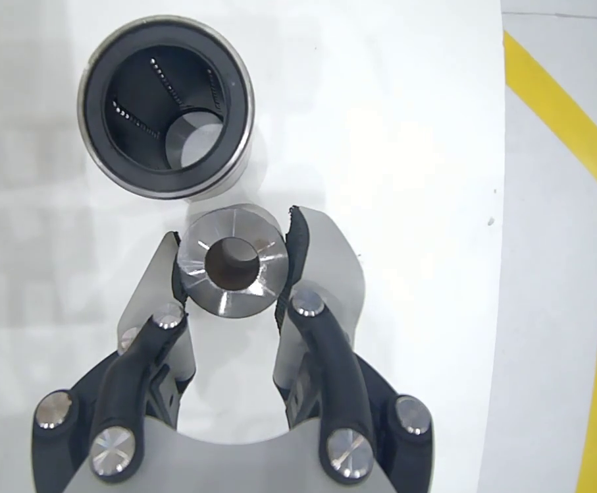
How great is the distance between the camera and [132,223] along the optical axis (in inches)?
5.87

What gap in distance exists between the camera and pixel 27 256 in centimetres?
14.3

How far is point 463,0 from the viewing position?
15.6 cm

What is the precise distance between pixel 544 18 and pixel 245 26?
3.307 feet

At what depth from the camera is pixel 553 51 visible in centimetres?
79.5

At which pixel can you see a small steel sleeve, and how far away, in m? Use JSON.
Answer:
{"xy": [260, 273], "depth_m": 0.103}

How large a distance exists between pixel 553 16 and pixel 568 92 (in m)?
0.192

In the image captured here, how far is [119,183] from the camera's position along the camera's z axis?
0.082 m

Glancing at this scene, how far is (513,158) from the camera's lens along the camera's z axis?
0.814 meters

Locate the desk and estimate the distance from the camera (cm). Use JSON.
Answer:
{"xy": [393, 96], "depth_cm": 15.8}

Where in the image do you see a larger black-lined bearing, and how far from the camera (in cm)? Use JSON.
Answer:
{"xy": [167, 107], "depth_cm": 12.5}

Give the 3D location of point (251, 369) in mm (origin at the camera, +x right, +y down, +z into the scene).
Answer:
(-26, 67, 169)

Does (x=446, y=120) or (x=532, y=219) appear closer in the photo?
(x=446, y=120)

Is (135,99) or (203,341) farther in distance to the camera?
(203,341)

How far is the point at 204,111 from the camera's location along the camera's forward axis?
146mm

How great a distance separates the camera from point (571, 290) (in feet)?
2.898

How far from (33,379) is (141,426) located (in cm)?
15.5

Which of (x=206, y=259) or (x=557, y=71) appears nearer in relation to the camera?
(x=206, y=259)

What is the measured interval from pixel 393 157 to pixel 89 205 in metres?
0.156

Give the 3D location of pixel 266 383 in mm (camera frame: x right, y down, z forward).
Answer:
(-19, 75, 172)
